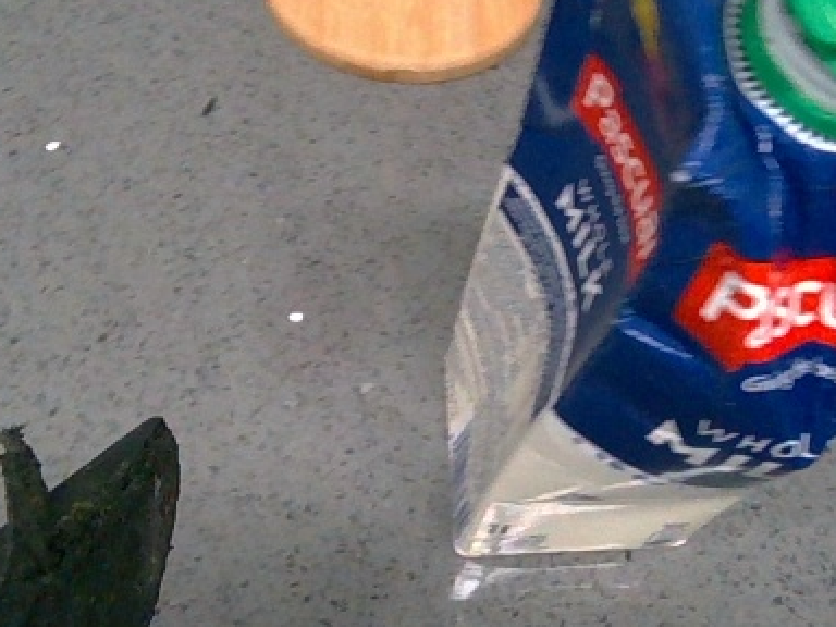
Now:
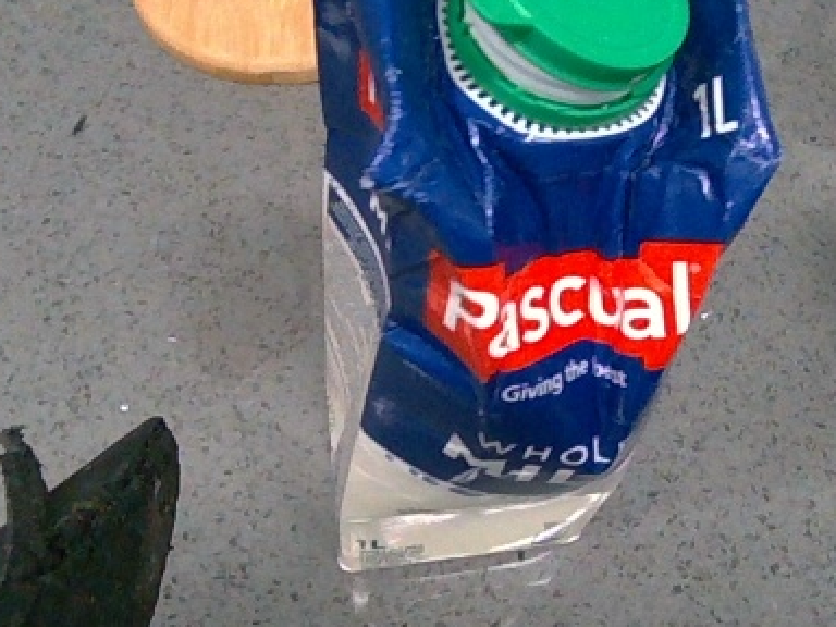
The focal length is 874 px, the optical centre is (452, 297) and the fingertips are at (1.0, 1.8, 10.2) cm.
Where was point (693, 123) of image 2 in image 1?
out of view
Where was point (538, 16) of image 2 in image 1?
out of view
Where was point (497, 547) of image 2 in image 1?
[609, 545]
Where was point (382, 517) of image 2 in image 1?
[528, 502]
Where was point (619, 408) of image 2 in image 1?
out of view
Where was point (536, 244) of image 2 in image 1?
[792, 247]
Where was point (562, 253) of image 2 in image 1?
[809, 258]
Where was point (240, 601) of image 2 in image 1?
[360, 576]
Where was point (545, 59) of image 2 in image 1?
out of view
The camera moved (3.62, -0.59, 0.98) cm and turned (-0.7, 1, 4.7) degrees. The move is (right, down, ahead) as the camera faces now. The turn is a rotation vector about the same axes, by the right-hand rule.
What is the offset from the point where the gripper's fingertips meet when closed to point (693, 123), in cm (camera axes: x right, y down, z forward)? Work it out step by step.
In image 1: out of view, so can't triangulate
Estimated depth ≈ 11.6 cm
Right of the camera = (x - centre x) · depth / focal length = (693 - 452) · 11.6 / 874 = 3.2 cm
Down from the camera = (y - centre y) · depth / focal length = (123 - 297) · 11.6 / 874 = -2.3 cm
Offset = (right, down, depth) - fingertips = (3.2, -2.3, 11.6) - (1.0, 1.8, 10.2) = (2.2, -4.1, 1.4) cm
Would closing now pinch that exact spot? no
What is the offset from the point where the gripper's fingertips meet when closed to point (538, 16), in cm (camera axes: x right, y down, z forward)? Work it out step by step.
In image 1: out of view, so can't triangulate
Estimated depth ≈ 10.0 cm
Right of the camera = (x - centre x) · depth / focal length = (538 - 452) · 10.0 / 874 = 1.0 cm
Down from the camera = (y - centre y) · depth / focal length = (16 - 297) · 10.0 / 874 = -3.2 cm
Offset = (right, down, depth) - fingertips = (1.0, -3.2, 10.0) - (1.0, 1.8, 10.2) = (0.0, -5.0, -0.2) cm
Would closing now pinch that exact spot? no
